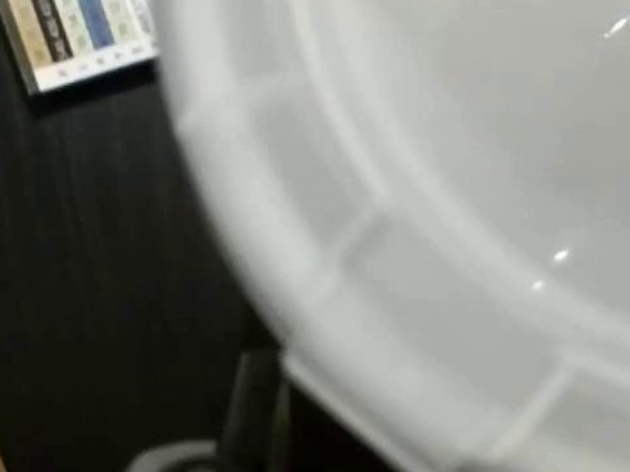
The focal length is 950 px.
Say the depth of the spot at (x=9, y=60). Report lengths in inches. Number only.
11.9
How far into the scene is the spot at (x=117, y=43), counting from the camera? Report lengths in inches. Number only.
11.8
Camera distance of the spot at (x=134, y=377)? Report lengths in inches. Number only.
11.2
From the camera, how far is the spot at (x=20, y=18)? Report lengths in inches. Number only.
11.9
